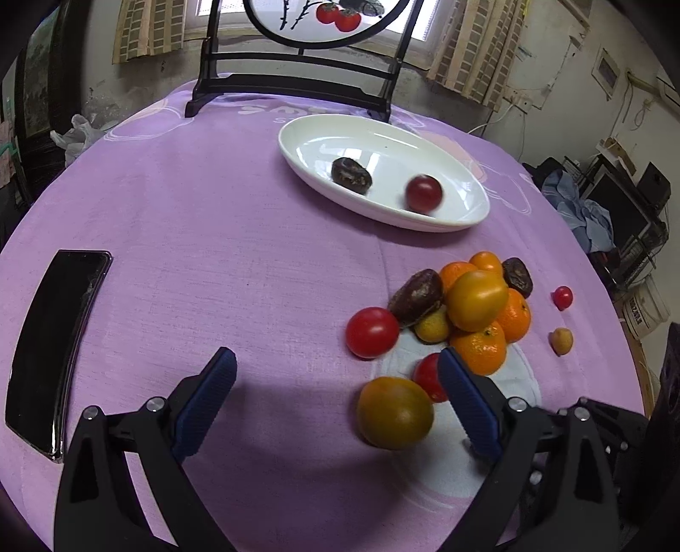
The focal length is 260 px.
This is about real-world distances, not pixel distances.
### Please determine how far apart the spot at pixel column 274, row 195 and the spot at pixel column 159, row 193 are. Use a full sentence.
The distance from the spot at pixel column 274, row 195 to the spot at pixel column 159, row 193 is 11.3 centimetres.

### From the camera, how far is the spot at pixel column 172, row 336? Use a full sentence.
In camera coordinates, the spot at pixel column 172, row 336 has a depth of 13.1 centimetres.

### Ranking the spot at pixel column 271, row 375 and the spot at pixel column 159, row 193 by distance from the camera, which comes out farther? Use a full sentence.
Seen from the camera, of the spot at pixel column 271, row 375 and the spot at pixel column 159, row 193 the further one is the spot at pixel column 159, row 193.

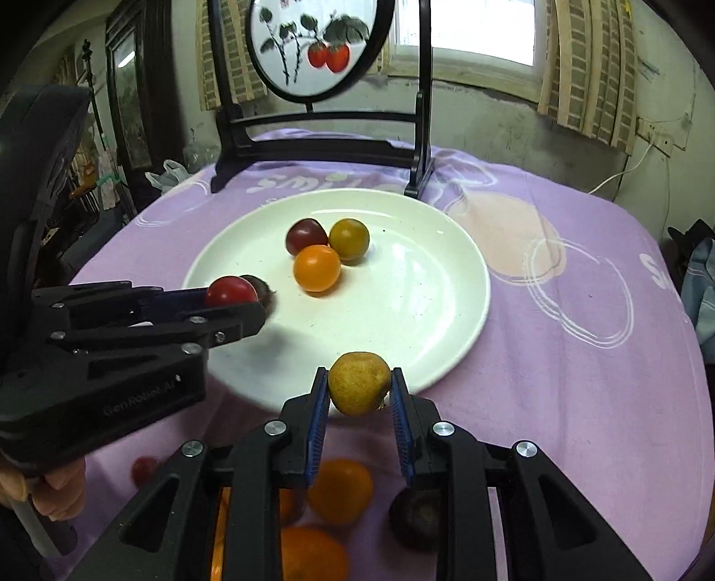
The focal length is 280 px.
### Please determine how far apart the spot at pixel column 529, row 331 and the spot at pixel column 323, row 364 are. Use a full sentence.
The distance from the spot at pixel column 529, row 331 to the spot at pixel column 323, row 364 is 16.6 centimetres.

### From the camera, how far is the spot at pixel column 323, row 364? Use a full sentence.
In camera coordinates, the spot at pixel column 323, row 364 has a depth of 18.7 centimetres.

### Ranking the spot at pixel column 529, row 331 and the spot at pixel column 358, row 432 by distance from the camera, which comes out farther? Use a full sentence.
Seen from the camera, of the spot at pixel column 529, row 331 and the spot at pixel column 358, row 432 the further one is the spot at pixel column 529, row 331.

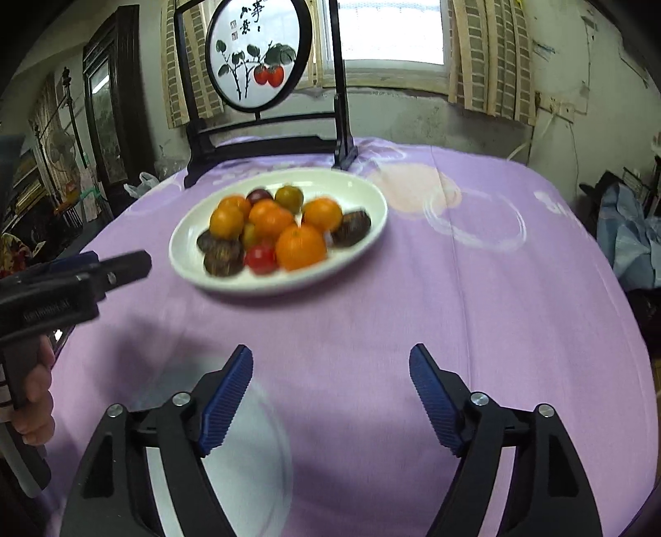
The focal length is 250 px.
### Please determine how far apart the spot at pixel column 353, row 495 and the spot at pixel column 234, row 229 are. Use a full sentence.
The distance from the spot at pixel column 353, row 495 to the spot at pixel column 234, row 229 is 24.8 centimetres.

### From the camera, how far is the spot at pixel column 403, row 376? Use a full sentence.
In camera coordinates, the spot at pixel column 403, row 376 has a depth of 16.6 centimetres.

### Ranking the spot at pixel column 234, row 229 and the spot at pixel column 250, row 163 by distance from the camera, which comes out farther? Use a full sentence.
Seen from the camera, of the spot at pixel column 234, row 229 and the spot at pixel column 250, row 163 the further one is the spot at pixel column 250, row 163.

